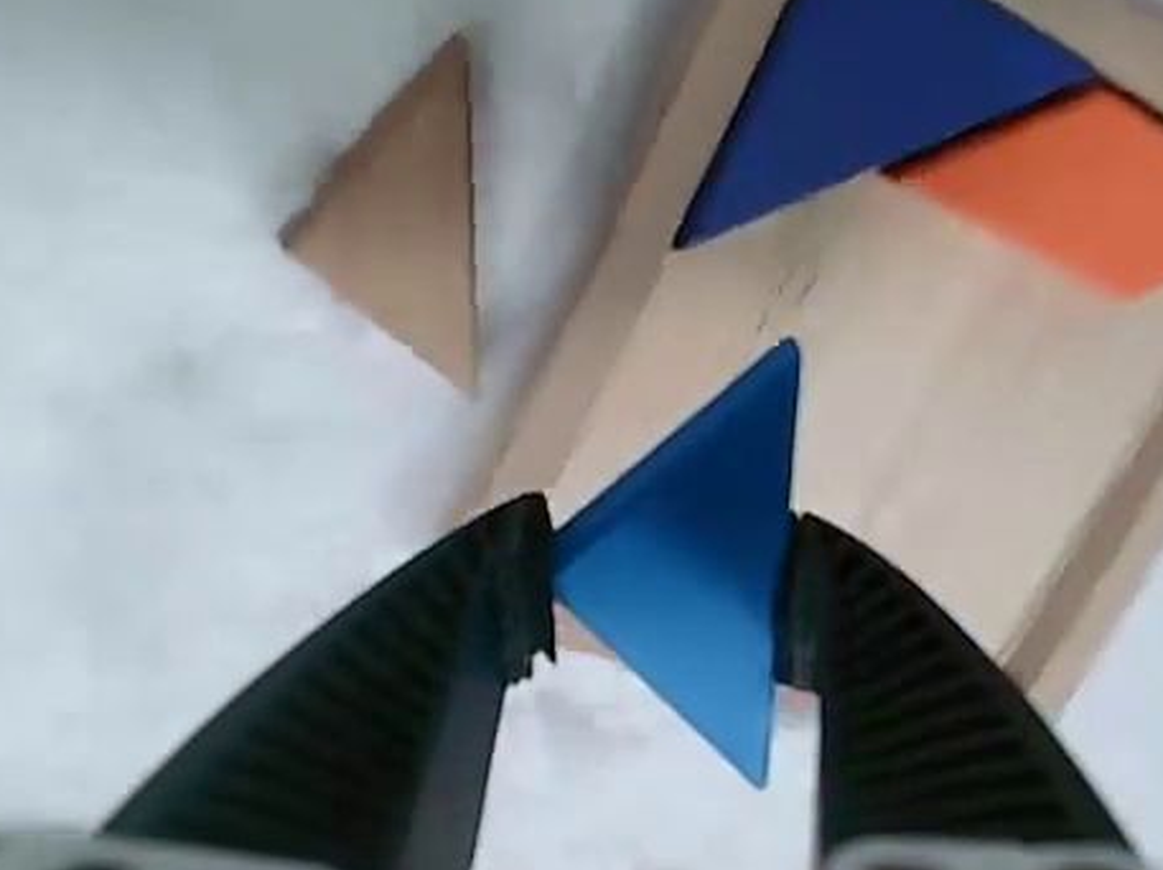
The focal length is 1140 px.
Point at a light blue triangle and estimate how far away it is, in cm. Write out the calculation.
Position in the image: (693, 550)
Endpoints: (555, 546), (786, 564)
Apparent span = √((786 − 555)² + (564 − 546)²) = 232 px
Real span ≈ 2.5 cm
Distance from the camera = focal length × real span / apparent span = 1140 × 2.5 / 232 = 12.3 cm
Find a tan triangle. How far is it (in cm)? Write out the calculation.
Position in the image: (405, 217)
Endpoints: (295, 214), (471, 211)
Apparent span = √((471 − 295)² + (214 − 211)²) = 176 px
Real span ≈ 2.3 cm
Distance from the camera = focal length × real span / apparent span = 1140 × 2.3 / 176 = 14.9 cm
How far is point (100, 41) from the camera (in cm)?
13.8
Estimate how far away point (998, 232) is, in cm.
18.5
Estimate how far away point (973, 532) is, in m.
0.215
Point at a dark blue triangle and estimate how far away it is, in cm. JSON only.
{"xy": [886, 64], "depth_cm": 16.7}
